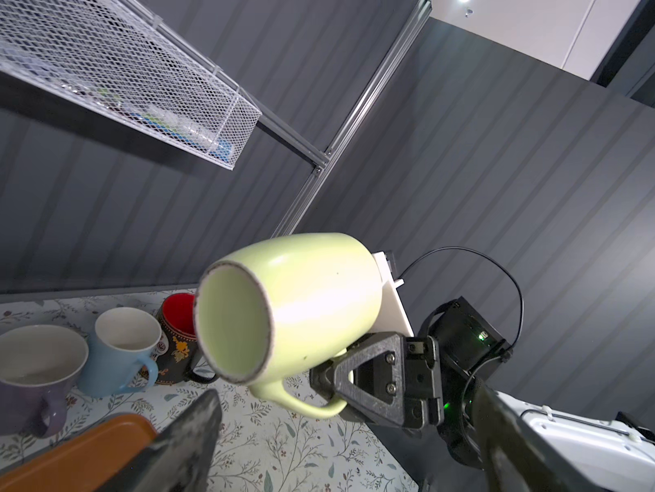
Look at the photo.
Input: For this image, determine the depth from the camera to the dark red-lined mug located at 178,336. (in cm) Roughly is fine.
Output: 47cm
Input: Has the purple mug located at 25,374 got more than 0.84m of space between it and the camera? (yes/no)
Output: no
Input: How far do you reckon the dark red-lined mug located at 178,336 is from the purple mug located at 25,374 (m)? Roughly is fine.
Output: 0.17m
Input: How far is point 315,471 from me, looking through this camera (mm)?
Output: 532mm
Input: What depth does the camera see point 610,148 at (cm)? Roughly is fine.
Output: 54cm
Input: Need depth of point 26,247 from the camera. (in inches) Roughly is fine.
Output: 19in
